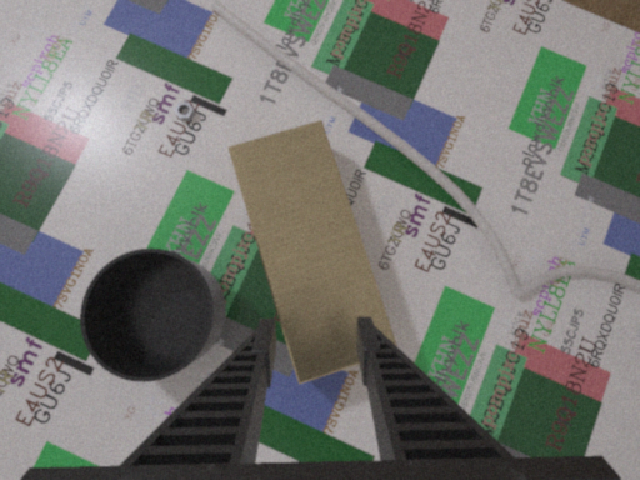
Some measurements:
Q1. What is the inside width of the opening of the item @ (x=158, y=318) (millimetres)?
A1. 58

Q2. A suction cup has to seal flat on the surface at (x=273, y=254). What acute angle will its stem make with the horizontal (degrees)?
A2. 90

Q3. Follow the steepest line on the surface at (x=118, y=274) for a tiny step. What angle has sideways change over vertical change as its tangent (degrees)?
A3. 2

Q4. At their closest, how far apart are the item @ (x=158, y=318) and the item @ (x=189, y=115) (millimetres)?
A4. 79

